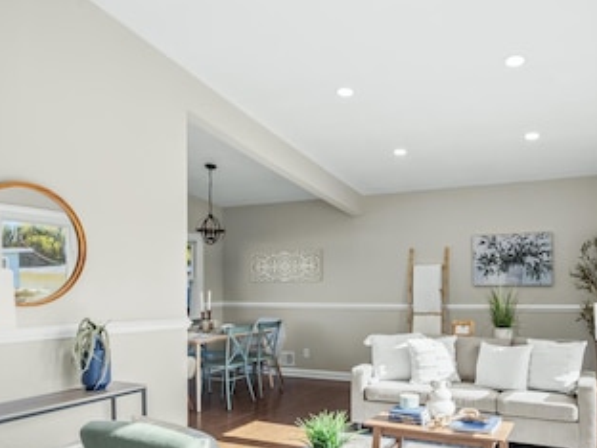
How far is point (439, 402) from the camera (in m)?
3.377
